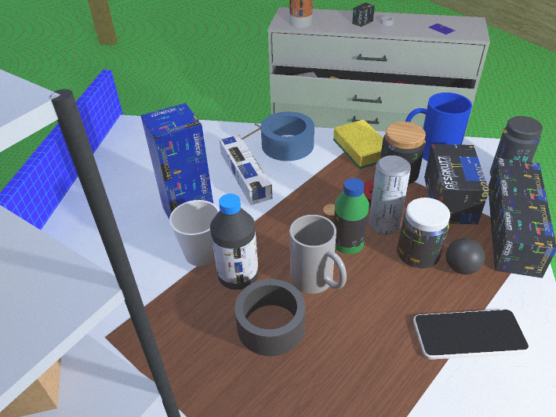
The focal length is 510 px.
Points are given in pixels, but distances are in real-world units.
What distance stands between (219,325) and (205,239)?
0.433 ft

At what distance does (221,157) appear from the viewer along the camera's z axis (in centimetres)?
105.5

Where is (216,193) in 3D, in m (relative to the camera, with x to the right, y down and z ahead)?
(-0.117, -0.027, 0.969)

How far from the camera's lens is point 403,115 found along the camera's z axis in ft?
6.884

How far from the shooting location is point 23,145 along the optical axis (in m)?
2.667

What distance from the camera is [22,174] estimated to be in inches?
33.74

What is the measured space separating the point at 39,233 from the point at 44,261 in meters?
0.034

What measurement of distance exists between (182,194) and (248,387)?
1.100 feet

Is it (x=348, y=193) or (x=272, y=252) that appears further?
(x=272, y=252)

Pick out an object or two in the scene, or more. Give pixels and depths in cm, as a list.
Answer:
- cup (194, 223): 84.8 cm
- mug (443, 122): 95.7 cm
- can (389, 193): 81.2 cm

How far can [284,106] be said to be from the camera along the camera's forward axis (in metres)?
2.183

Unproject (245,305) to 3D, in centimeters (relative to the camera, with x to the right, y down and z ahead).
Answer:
(-4.6, 13.9, 73.5)

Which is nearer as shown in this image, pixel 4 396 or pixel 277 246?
pixel 4 396

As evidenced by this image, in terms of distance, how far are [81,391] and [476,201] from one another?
661mm

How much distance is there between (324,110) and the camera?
2157 millimetres

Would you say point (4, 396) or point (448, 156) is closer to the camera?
point (4, 396)

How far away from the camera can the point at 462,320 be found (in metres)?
0.736

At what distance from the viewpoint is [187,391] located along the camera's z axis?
0.674m
